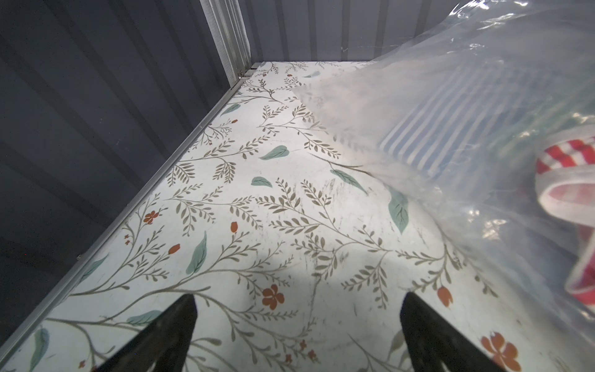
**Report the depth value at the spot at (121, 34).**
roughly 24.3 cm

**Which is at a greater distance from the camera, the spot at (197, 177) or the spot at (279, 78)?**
the spot at (279, 78)

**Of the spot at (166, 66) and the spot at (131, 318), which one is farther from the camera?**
the spot at (166, 66)

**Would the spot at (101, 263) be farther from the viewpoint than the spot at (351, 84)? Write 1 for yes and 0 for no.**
0

